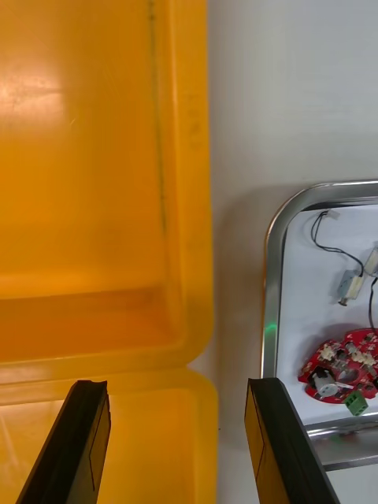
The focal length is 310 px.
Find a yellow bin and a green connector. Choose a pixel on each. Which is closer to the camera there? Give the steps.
Yellow bin: at (105, 224), depth ≈ 21.3 cm
Green connector: at (356, 403), depth ≈ 27.3 cm
Comparison: 21.3 < 27.3
Closer: yellow bin
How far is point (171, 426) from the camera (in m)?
0.277
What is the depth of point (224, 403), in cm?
27.6
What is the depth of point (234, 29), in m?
0.185
